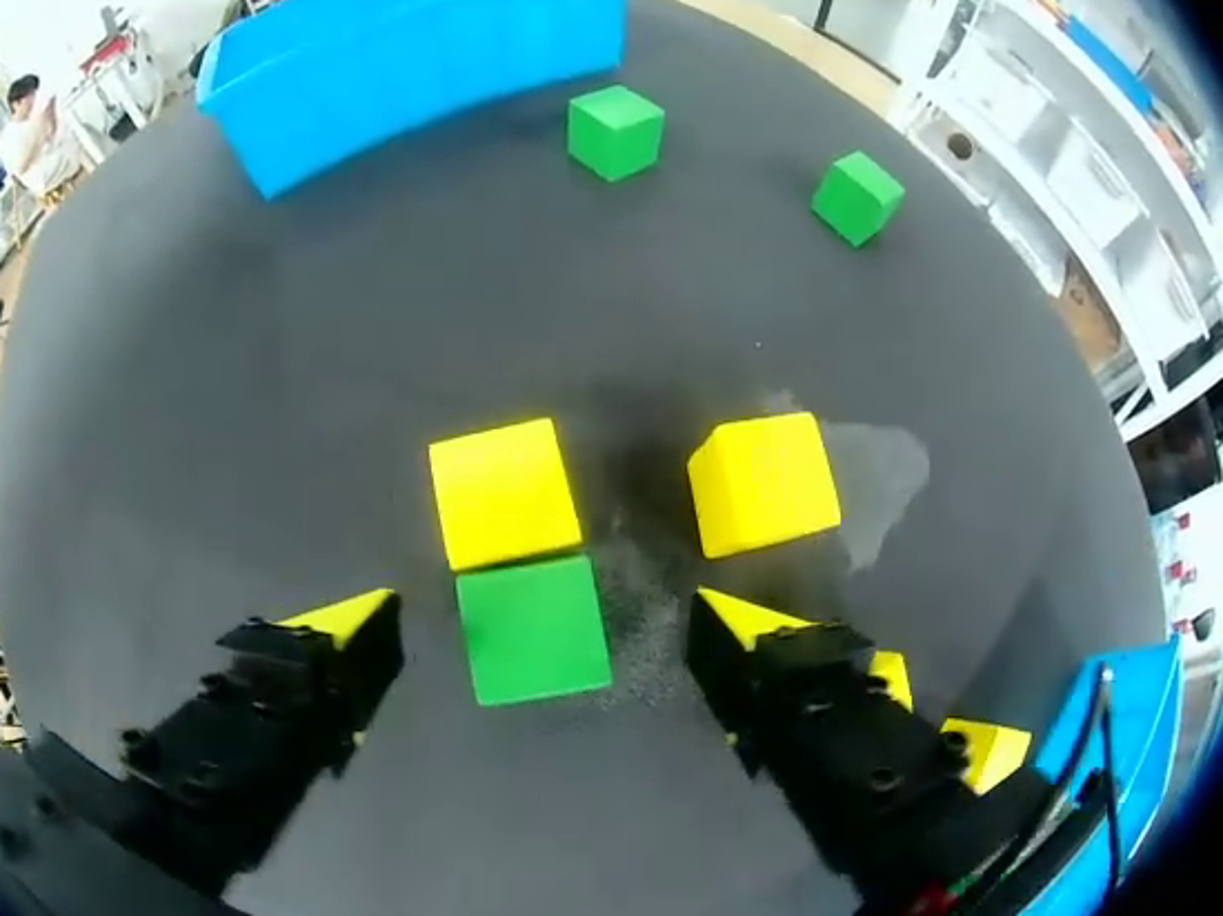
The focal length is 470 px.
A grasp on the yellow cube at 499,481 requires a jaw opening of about 29 millimetres.
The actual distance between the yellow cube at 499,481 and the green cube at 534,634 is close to 34 millimetres.
